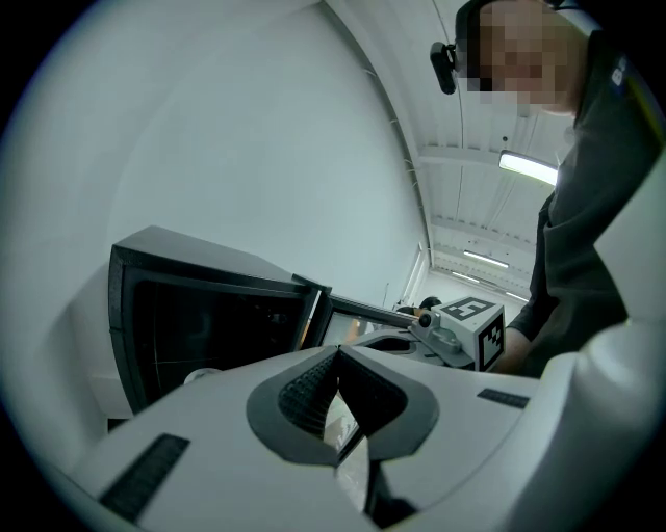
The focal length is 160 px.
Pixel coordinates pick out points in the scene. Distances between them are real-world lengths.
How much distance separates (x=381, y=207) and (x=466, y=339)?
65.66 inches

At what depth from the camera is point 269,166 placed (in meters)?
0.665

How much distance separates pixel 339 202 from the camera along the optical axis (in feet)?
3.666

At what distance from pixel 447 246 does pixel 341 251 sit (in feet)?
13.634

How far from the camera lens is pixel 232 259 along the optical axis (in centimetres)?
33.6

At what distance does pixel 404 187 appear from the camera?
6.276 feet

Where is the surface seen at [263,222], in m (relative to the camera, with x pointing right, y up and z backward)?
(-0.369, 0.224, -0.748)

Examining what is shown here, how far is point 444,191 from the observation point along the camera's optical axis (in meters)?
2.159

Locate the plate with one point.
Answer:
(201,375)

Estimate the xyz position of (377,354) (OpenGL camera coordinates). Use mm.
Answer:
(26, -55, -88)

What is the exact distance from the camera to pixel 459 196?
6.817 feet

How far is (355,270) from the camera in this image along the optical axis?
5.116 ft

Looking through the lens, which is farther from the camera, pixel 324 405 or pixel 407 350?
pixel 407 350

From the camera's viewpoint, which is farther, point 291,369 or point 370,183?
point 370,183

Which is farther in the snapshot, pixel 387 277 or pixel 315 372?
pixel 387 277

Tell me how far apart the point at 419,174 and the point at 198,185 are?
243.1cm

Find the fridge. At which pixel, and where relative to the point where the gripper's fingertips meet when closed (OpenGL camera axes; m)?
(198, 311), offset (-0.428, -0.084, -0.271)

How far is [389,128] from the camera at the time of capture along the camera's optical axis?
4.226 ft

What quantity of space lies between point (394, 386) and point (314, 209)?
101.6 centimetres
